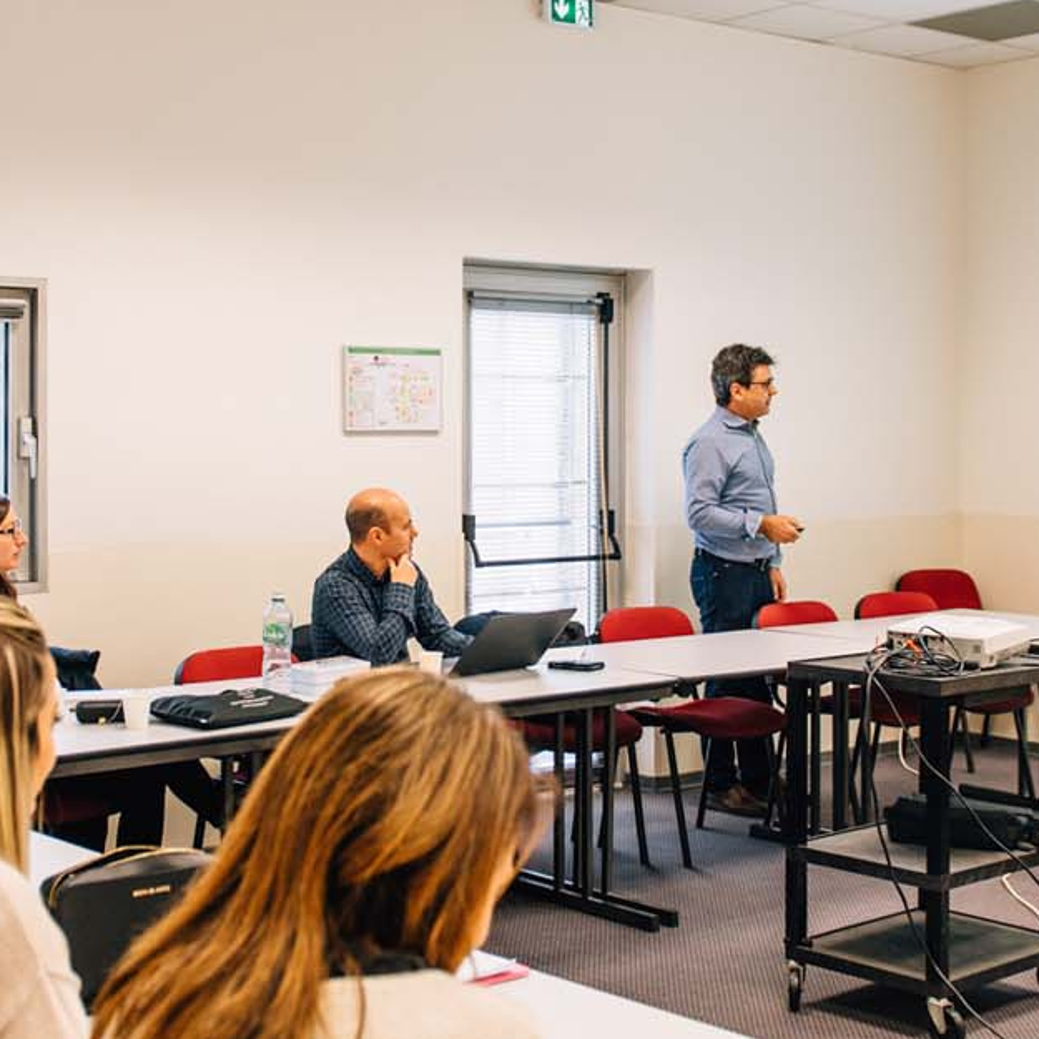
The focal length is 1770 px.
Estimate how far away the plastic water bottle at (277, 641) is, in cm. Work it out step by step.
Edges: (277, 592), (277, 675)
True size ≈ 23.9 cm
Size in pixels = 675 − 592 = 83 px
Depth = focal length × true size / size in pixels = 1770 × 23.9 / 83 = 509.7 cm
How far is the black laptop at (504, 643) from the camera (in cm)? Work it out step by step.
Edges: (461, 649), (571, 634)
True size ≈ 30.9 cm
Size in pixels = √((571 − 461)² + (649 − 634)²) = 111 px
Depth = focal length × true size / size in pixels = 1770 × 30.9 / 111 = 492.7 cm
